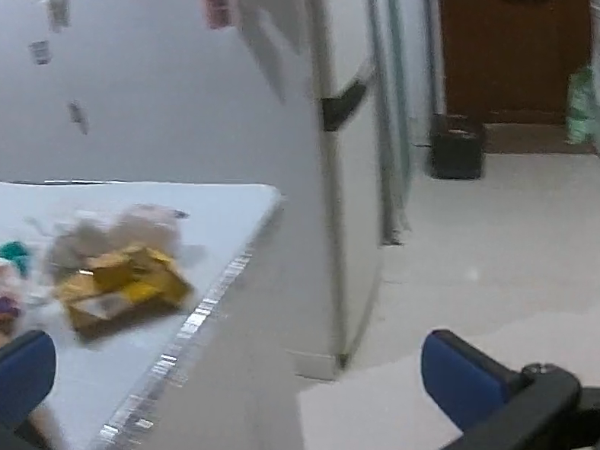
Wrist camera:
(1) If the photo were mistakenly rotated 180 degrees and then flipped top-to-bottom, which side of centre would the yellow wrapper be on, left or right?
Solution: right
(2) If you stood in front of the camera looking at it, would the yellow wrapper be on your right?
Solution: yes
